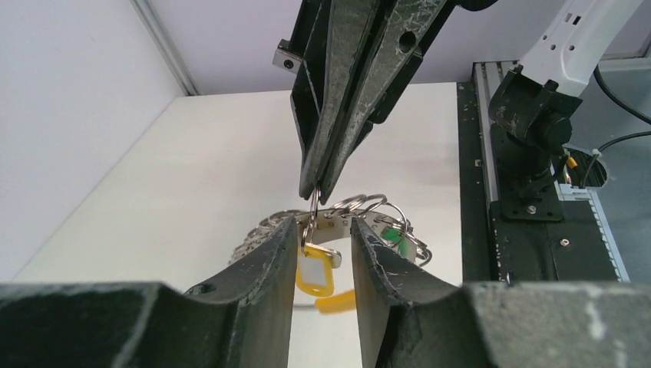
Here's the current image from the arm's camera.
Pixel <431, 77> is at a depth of 742 millimetres.
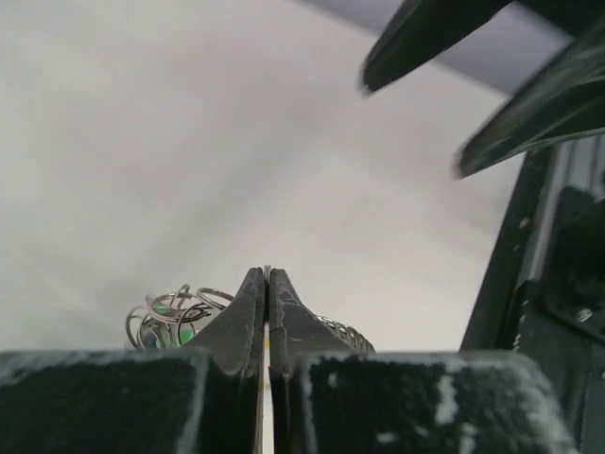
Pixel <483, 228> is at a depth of 446 millimetres.
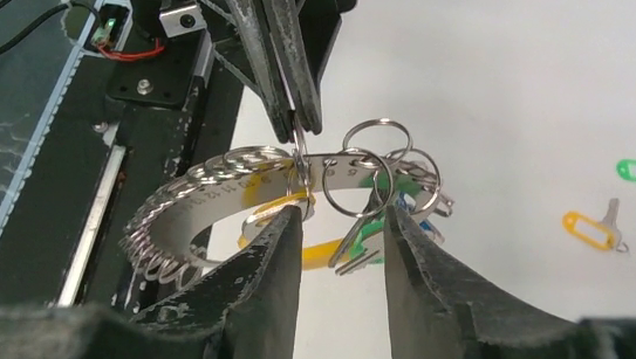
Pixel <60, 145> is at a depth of 448 millimetres.
